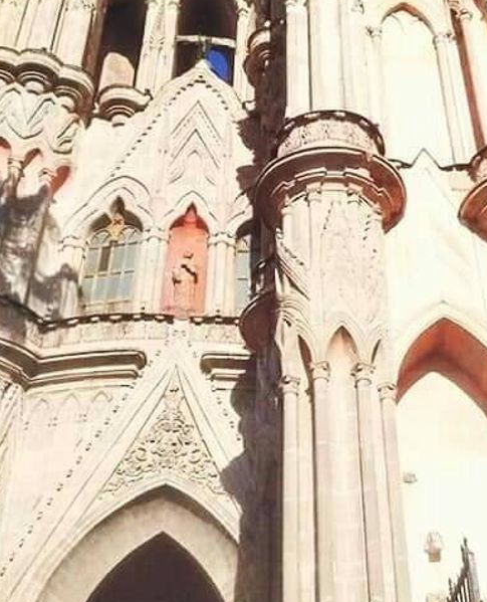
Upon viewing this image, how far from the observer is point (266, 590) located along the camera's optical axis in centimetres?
1371

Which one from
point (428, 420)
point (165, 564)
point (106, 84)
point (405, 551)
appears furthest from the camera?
point (106, 84)

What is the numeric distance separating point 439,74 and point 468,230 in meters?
4.27

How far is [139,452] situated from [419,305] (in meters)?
4.58

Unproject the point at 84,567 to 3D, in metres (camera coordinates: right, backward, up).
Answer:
(-2.15, -15.00, -3.62)

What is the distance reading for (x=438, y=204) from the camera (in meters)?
16.7

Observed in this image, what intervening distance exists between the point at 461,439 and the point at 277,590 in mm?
3438

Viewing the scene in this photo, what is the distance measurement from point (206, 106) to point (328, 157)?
23.4 ft

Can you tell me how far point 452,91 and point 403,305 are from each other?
17.0 feet

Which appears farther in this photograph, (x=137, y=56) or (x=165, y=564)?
(x=137, y=56)

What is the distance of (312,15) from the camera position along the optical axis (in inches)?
715

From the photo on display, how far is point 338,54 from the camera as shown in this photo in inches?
687

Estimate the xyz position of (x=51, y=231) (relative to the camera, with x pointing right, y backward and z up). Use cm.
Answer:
(-339, -1901, 124)

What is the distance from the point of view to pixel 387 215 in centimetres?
1601

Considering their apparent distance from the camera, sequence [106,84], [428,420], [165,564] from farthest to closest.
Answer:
[106,84] → [165,564] → [428,420]

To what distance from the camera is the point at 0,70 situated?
62.8 ft

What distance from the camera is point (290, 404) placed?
13084 mm

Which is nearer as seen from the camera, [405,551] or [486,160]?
[405,551]

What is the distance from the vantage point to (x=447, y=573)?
13.5 metres

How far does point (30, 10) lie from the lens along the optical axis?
20.5m

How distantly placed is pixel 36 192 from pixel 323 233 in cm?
595

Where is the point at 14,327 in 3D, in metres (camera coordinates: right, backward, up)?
(-3.41, -16.19, -0.37)

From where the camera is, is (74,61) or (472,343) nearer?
(472,343)
